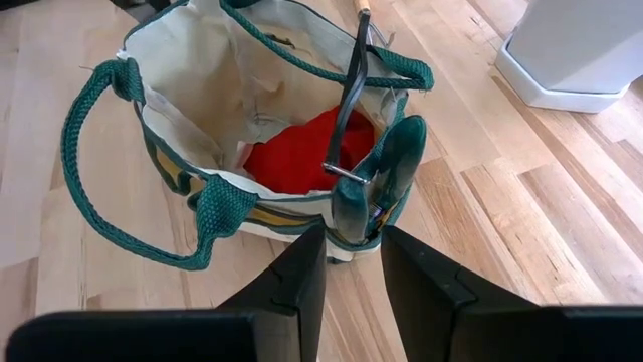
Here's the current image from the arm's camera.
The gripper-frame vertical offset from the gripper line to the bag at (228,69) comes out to 4.8 cm up.
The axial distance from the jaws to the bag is 19.0 cm.
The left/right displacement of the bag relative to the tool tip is 9.4 cm to the left.
